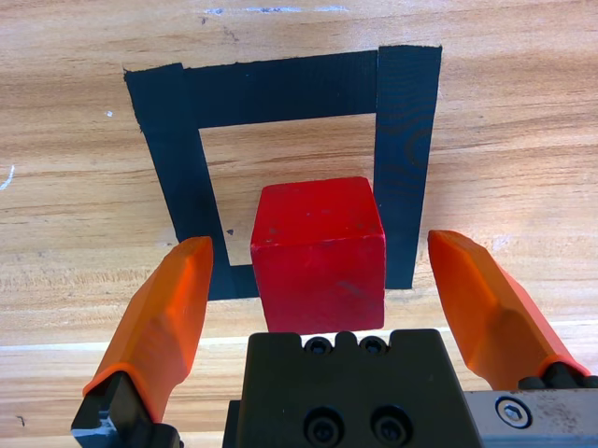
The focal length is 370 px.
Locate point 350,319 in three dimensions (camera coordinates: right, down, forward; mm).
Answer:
(17, 30, 119)

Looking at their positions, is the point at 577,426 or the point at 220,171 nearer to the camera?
the point at 577,426

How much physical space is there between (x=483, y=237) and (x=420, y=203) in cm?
3.4

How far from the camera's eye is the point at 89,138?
13.2 centimetres

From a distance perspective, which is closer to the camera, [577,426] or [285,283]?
[577,426]

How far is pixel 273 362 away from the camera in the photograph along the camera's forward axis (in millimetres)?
74

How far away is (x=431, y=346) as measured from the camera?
0.075 meters

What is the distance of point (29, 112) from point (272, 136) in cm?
8.5

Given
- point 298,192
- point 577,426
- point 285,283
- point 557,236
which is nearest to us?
point 577,426

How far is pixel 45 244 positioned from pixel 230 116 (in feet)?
0.337

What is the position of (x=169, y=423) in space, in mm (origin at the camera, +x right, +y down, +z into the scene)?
(-83, 127, 235)

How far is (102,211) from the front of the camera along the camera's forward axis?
0.488 feet

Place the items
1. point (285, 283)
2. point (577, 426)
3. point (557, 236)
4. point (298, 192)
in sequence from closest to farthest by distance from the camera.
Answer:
point (577, 426), point (285, 283), point (298, 192), point (557, 236)

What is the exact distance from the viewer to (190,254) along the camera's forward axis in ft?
0.379

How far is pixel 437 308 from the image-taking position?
177 millimetres

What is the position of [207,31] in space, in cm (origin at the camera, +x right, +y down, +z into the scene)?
(-2.8, -6.1, 11.3)

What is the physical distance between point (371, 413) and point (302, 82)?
0.099m

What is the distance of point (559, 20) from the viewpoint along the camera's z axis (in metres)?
0.110

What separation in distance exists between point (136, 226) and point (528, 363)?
5.60 inches

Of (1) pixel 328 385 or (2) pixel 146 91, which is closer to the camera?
(1) pixel 328 385

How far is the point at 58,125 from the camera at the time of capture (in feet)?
0.425

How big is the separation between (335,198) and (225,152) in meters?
0.044

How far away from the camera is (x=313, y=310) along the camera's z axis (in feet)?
0.383
